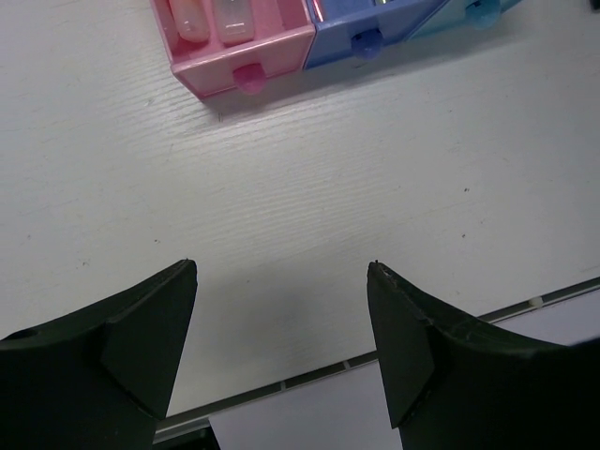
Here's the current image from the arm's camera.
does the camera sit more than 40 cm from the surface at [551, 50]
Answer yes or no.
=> No.
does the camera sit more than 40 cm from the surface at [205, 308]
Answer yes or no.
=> No.
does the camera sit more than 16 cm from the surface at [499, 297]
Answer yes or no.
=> Yes.
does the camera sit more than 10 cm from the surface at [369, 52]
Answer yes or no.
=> Yes.
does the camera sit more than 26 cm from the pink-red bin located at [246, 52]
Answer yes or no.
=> No.
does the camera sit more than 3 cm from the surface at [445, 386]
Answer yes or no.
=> Yes.
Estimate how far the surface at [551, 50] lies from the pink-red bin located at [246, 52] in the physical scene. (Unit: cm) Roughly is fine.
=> 23
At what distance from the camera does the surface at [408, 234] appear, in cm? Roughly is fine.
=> 28
